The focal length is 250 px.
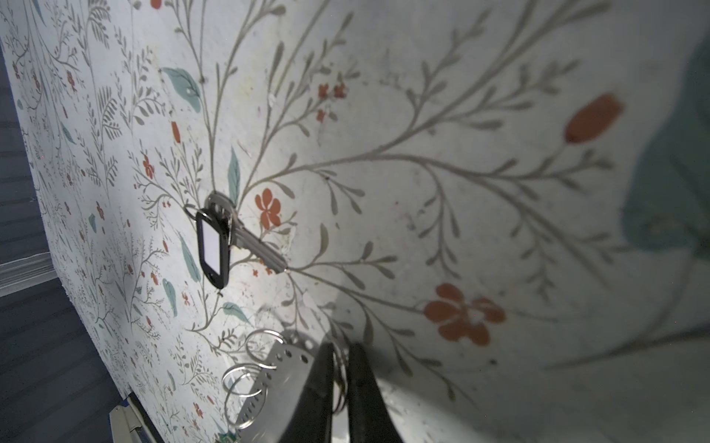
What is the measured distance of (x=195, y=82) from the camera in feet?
0.346

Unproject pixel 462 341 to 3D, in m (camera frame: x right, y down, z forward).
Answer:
(0.034, 0.033, 0.070)

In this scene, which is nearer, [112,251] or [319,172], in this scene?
[319,172]

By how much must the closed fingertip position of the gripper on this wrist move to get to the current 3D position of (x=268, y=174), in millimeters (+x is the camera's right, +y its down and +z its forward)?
(-27, -65, 1)

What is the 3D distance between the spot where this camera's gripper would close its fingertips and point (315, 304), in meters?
0.020

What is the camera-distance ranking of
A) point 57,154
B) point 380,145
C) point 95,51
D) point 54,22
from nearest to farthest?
point 380,145 < point 95,51 < point 54,22 < point 57,154

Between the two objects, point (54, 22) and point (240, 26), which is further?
point (54, 22)

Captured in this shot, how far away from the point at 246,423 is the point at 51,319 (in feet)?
2.406

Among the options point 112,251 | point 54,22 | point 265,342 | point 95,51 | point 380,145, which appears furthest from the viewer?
point 112,251

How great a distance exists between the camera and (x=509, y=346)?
0.208ft

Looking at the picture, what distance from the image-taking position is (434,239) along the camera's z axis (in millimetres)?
67

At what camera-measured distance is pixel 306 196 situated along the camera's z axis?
88mm

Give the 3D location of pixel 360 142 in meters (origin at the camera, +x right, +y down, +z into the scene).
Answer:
(0.005, -0.020, 0.071)

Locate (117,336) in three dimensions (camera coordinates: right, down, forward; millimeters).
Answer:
(-328, 167, 364)

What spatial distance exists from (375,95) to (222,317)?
14.8 cm

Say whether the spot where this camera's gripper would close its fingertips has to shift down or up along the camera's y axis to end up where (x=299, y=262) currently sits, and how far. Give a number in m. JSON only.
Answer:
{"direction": "up", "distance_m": 0.033}

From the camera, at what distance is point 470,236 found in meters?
0.061

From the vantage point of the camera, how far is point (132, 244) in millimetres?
211

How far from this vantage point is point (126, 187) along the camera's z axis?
183mm

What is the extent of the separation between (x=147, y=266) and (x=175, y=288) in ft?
0.146

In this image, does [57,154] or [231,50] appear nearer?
[231,50]

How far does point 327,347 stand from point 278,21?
0.101m

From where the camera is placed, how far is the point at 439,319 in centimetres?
7.2

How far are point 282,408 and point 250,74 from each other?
0.480ft

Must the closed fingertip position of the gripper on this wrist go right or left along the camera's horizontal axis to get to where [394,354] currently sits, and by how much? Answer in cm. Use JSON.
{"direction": "right", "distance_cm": 1.9}

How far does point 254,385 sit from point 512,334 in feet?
0.460

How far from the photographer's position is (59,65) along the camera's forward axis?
193mm
